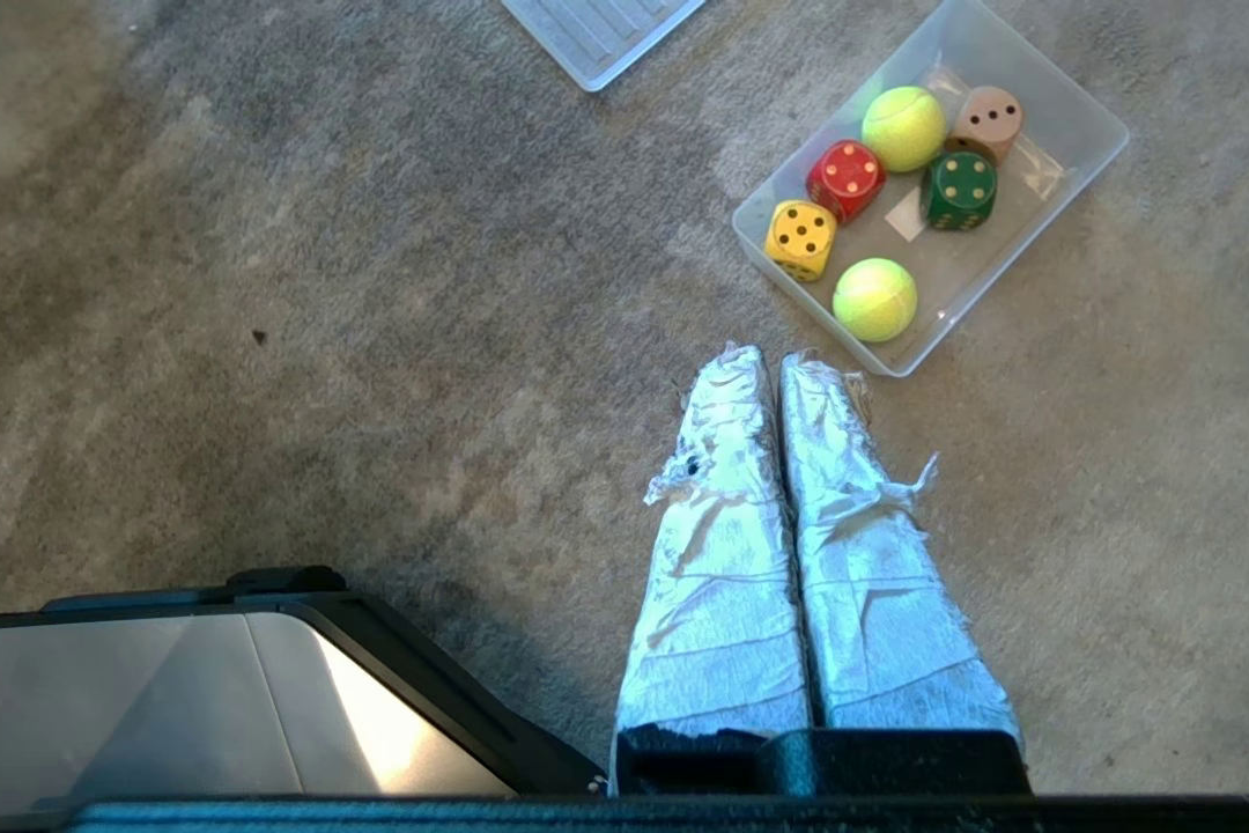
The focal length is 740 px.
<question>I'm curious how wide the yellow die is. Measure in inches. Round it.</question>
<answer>About 2 inches</answer>
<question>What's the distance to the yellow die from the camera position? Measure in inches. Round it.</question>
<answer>About 23 inches</answer>
